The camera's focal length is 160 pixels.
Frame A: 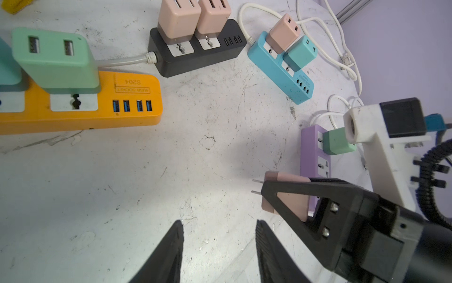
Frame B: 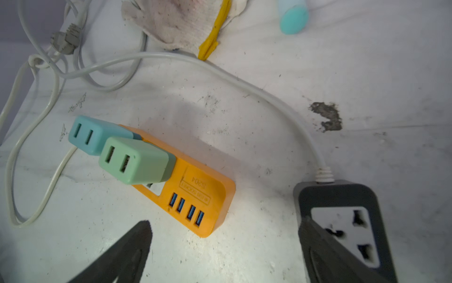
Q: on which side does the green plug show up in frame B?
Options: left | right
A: left
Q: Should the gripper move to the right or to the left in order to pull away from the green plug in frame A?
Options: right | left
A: left
